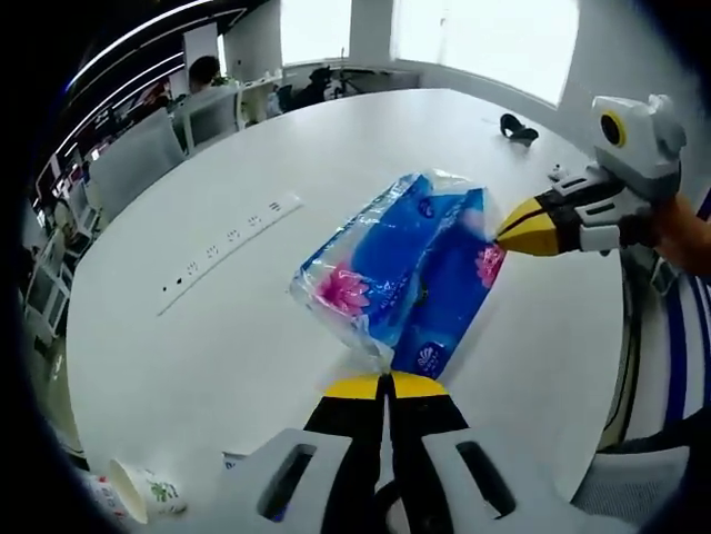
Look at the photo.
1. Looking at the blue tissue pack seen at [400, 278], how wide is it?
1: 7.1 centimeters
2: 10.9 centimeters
2: 10.9 centimeters
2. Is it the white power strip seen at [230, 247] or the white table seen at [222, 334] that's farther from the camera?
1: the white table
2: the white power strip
2: the white power strip
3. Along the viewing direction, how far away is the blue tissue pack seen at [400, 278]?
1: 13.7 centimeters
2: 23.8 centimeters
1: 13.7 centimeters
